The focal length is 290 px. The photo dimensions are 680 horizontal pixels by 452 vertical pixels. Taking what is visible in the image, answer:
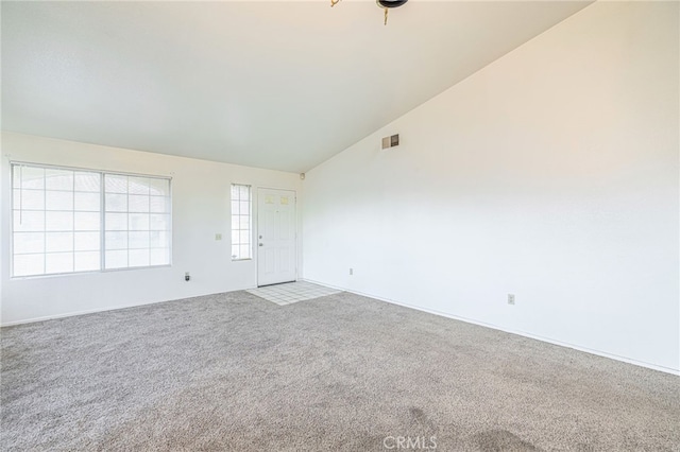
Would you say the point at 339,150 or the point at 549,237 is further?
the point at 339,150

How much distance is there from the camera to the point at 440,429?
1780 millimetres

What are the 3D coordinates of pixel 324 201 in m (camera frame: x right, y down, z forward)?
(-0.32, -0.52, 6.00)

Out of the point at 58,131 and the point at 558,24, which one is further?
the point at 58,131

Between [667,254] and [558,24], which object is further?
[558,24]

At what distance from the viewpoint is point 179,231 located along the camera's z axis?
16.0ft

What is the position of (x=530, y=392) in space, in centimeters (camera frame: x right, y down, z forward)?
(144, 125, 220)

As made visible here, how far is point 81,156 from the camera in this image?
4.04 metres

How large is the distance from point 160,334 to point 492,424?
3355mm

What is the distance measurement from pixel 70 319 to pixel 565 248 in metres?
6.00

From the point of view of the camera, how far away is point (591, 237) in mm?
2889

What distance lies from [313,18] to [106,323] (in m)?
4.26

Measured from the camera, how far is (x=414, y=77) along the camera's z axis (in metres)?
3.62

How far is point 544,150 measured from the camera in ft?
10.4

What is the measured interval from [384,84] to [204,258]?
407cm

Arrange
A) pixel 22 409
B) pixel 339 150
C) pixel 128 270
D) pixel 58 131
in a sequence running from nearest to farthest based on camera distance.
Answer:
1. pixel 22 409
2. pixel 58 131
3. pixel 128 270
4. pixel 339 150

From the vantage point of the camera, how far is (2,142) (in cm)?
354

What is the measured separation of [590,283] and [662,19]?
7.92 ft

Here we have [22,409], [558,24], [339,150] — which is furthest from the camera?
[339,150]

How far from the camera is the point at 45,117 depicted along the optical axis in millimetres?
3359

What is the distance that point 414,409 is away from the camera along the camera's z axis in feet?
6.49

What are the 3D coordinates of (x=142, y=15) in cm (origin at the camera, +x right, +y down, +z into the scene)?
(-156, -167, 230)

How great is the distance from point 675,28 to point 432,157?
2.37 m
